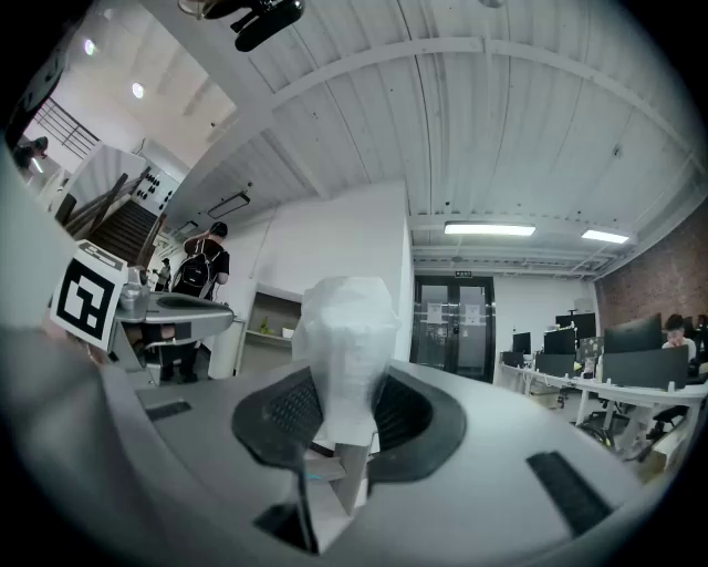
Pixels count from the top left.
[request] Measure the straight-line distance from pixel (337, 223) to pixel (343, 169). (Unit: feet)
[reply] 2.2
[request] What's the depth to pixel (277, 248)? (Unit: feet)
[reply] 7.0
[request] From pixel (214, 204), how far is pixel (277, 248)? (Unit: feet)
[reply] 6.7
[request] What is the depth value of pixel (343, 169)? (Unit: feet)
[reply] 5.9
